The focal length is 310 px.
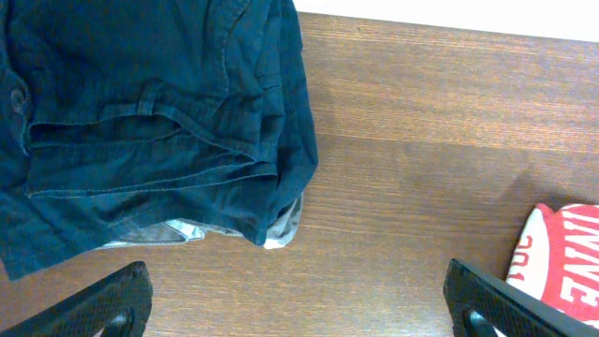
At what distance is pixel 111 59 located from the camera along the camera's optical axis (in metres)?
0.251

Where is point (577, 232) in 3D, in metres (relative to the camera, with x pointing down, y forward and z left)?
(0.064, 0.302, -0.277)

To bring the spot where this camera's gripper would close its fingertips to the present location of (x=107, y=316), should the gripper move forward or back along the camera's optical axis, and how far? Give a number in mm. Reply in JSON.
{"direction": "back", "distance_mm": 21}

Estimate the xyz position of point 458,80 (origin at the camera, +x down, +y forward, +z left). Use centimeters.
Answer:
(-10.6, 36.0, -18.8)

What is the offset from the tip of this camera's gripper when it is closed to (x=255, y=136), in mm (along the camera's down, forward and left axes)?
(-61, 155, 36)

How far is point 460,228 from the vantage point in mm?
331

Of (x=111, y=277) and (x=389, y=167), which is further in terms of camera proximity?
(x=389, y=167)

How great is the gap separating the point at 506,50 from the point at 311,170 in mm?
301

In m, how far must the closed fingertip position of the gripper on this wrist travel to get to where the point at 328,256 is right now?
0.229

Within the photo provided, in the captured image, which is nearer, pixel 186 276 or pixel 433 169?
pixel 186 276

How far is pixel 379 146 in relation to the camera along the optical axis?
338 millimetres

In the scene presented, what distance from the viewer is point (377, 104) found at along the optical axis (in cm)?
34.6

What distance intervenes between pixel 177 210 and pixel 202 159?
0.046m

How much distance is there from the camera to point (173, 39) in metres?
0.257

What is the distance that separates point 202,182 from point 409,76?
10.38 inches

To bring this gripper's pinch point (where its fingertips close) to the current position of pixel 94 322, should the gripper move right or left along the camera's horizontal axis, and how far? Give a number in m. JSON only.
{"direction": "left", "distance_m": 0.047}

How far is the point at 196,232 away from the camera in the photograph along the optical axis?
296mm

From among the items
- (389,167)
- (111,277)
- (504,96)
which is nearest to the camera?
(111,277)

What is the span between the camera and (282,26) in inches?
10.92

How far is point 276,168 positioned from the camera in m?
0.264

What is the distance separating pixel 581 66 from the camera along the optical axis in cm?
37.7

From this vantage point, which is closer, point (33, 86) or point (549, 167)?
point (33, 86)

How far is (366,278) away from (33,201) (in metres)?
0.302

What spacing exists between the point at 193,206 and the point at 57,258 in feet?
0.392

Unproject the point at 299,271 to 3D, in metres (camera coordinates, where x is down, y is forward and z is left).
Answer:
(0.104, 0.310, 0.001)

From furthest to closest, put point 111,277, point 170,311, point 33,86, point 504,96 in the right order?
1. point 504,96
2. point 170,311
3. point 33,86
4. point 111,277

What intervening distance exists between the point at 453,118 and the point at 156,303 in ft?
1.231
